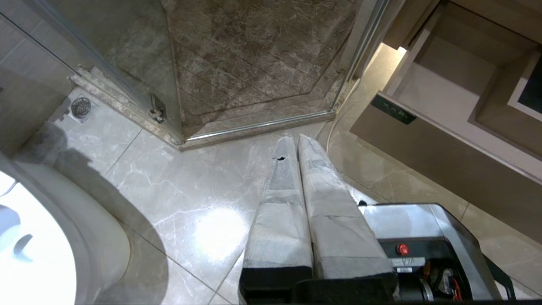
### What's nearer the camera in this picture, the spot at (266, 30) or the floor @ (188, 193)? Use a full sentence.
Of the spot at (266, 30) and the floor @ (188, 193), the camera is closer to the floor @ (188, 193).

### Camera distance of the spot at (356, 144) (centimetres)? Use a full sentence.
Looking through the camera, the spot at (356, 144) is about 101.7 centimetres away.

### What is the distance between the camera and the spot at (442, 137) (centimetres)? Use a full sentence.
Relative to the camera, the spot at (442, 137) sits at a depth of 58.9 centimetres.

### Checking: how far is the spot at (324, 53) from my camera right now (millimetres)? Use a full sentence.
The distance from the camera to the spot at (324, 53) is 1080 millimetres.

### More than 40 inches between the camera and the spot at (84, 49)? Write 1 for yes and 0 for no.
0

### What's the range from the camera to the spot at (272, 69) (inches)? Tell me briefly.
The spot at (272, 69) sits 41.6 inches from the camera.

